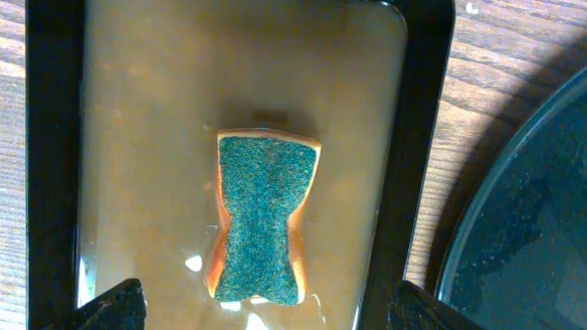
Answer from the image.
forward TCP travel left to the sponge at (260, 217): 70 millimeters.
side offset from the gripper to the sponge at (260, 217): Left by 3 millimeters.
